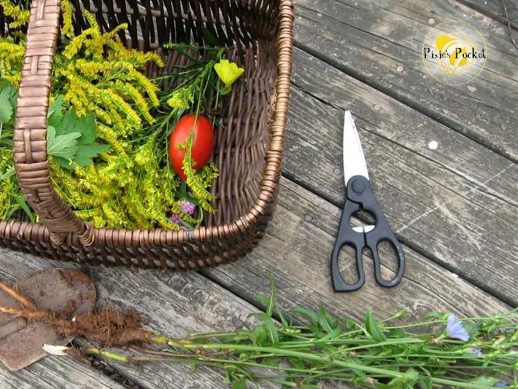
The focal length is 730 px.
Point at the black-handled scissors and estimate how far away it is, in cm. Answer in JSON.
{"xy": [355, 206], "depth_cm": 85.9}
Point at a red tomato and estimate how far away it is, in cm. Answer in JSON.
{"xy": [197, 145], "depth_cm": 81.1}
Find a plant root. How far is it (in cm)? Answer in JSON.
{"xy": [91, 325], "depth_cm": 84.5}
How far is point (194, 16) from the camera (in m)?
0.866
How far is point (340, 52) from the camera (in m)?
0.904
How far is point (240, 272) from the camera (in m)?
0.868
